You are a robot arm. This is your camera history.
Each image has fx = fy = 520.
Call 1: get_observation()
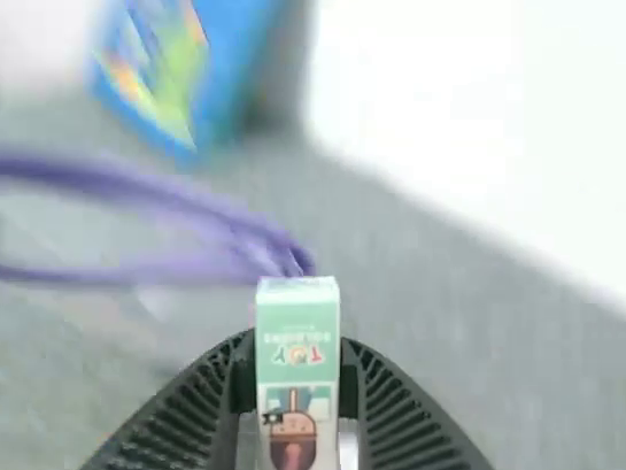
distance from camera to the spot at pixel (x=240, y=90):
0.536 m.
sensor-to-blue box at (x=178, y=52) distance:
0.566 m.
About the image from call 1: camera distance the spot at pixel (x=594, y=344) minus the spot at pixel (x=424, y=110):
-0.091 m.
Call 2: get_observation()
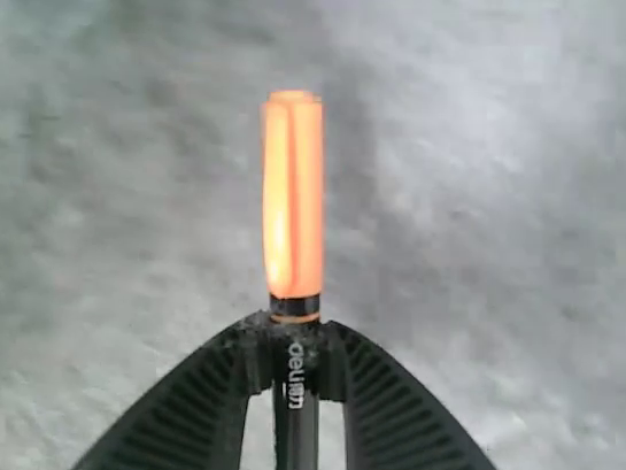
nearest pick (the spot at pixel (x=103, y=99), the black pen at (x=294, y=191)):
The black pen at (x=294, y=191).
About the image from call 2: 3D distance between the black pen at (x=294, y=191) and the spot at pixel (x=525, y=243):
0.071 m.
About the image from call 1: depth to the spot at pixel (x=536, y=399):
0.373 m.
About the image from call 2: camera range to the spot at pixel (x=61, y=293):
0.147 m.
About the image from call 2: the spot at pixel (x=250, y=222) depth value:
0.140 m.
